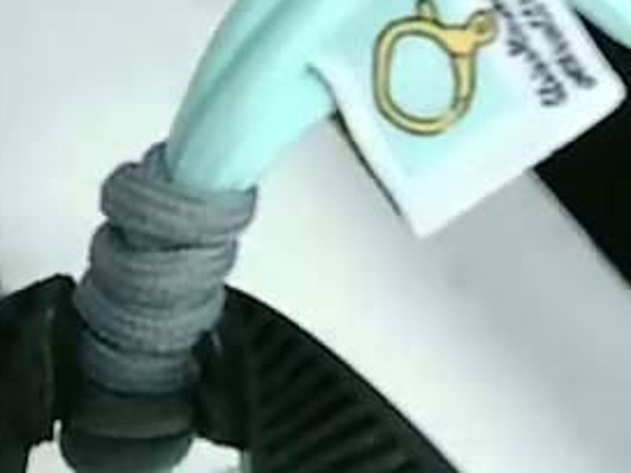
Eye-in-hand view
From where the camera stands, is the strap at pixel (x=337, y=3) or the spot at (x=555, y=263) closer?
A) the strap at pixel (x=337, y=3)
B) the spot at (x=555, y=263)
A
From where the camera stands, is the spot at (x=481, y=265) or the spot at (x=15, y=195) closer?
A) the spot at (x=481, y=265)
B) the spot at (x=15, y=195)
B
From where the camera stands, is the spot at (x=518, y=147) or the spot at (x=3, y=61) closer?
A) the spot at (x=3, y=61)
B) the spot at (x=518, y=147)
B
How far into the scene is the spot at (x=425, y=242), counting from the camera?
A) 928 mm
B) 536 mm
B
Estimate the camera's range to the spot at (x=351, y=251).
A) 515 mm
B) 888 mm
A
